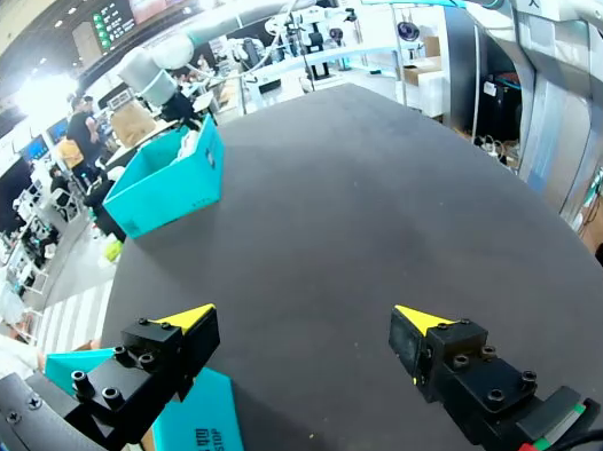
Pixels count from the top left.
depth to the spot at pixel <158, 190> ... 49.9 cm.
farther one between the spot at pixel <467, 113> and the spot at pixel <120, 203> ... The spot at pixel <467, 113>.
measured distance the spot at pixel <296, 419> to the spot at pixel <339, 55> ... 266.9 cm.
foreground pick, the spot at pixel <389, 127> vs the spot at pixel <296, 419> ... The spot at pixel <296, 419>.
farthest of the spot at pixel <350, 405> and the spot at pixel <339, 55> ... The spot at pixel <339, 55>.
